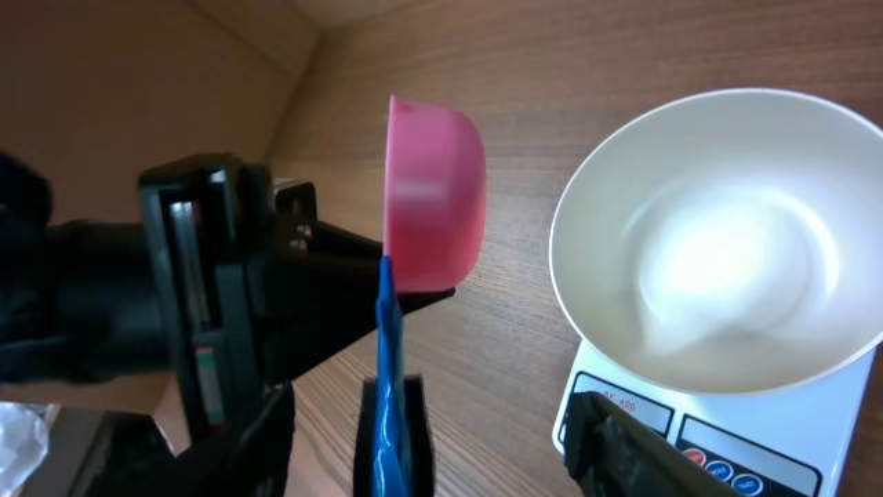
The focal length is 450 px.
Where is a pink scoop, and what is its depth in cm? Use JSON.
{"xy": [436, 180], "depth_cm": 13.6}
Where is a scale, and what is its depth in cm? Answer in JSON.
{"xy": [767, 439], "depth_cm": 25.1}
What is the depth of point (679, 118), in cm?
26.8
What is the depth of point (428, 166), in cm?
13.6
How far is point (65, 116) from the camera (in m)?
0.622
